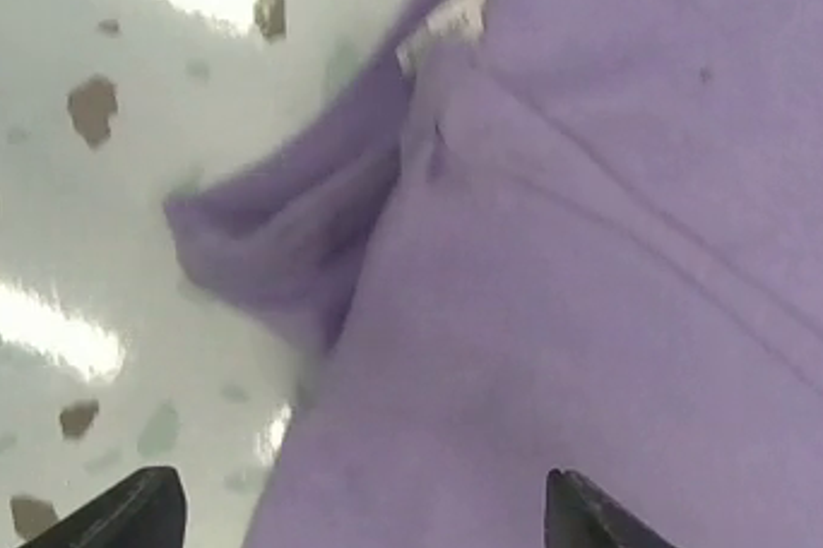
Should the end effector go left or right so it's aligned with the lavender t-shirt seen at [735, 280]? Reply in plain English.
Right, no doubt.
If the hand keeps moving straight where it points, how far until the fingertips are level with the lavender t-shirt seen at [735, 280]? Round it. Reply in plain English.
The lavender t-shirt seen at [735, 280]: 11 centimetres.
